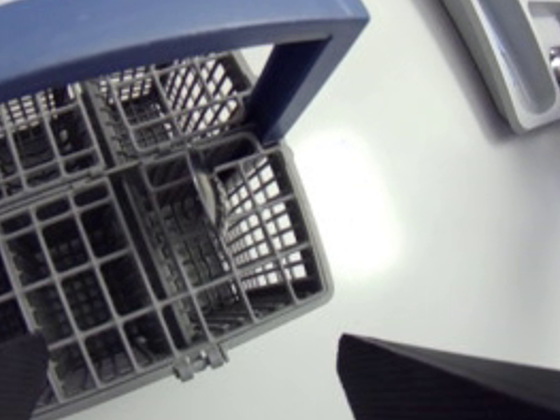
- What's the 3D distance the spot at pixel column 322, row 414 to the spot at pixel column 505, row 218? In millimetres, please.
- 228 mm.
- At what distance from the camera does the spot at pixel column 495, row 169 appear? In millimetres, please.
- 396 mm.
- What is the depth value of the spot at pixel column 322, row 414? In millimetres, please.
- 296 mm.
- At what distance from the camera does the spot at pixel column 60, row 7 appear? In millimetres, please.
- 70 mm.
